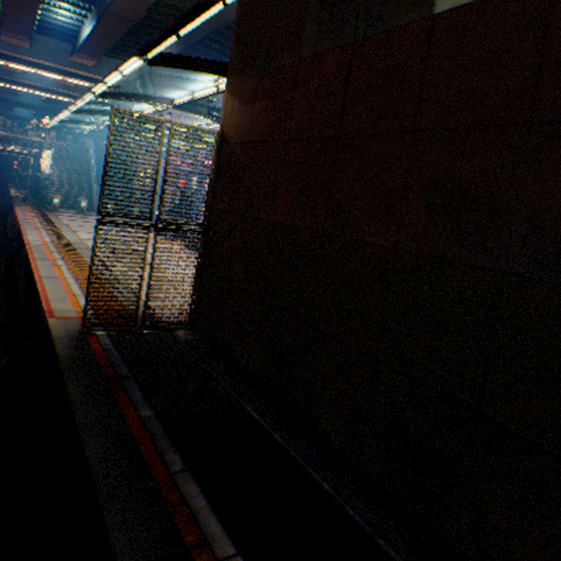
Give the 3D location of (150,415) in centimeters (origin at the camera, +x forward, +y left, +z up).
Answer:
(678, 190, -192)

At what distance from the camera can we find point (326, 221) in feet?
22.4

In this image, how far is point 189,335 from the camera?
10455 millimetres

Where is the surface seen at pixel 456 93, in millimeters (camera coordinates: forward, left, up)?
(4857, -2077, 2219)

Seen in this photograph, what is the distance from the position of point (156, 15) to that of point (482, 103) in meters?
32.2

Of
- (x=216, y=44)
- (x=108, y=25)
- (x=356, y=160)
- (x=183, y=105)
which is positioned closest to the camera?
(x=356, y=160)

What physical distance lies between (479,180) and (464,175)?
8.0 inches

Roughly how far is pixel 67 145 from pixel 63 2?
18245 mm

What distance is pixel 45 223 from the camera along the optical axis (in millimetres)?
26558

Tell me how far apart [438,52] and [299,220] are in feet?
11.1

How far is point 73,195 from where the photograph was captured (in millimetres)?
40372

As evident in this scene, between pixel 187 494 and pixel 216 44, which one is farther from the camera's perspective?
pixel 216 44

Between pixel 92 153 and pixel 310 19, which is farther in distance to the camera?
pixel 92 153

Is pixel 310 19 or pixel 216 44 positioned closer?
pixel 310 19

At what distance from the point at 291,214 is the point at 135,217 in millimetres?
4012

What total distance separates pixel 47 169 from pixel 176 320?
3361 cm

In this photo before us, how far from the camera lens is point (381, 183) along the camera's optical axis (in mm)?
5852

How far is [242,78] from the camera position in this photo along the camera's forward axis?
31.1 ft

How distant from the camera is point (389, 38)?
5729 mm

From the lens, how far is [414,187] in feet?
17.7

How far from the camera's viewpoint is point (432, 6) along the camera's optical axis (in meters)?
5.13

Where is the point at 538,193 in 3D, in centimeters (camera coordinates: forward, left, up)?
(412, -251, 87)

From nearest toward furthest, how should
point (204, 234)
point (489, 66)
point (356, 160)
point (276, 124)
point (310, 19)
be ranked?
point (489, 66)
point (356, 160)
point (310, 19)
point (276, 124)
point (204, 234)
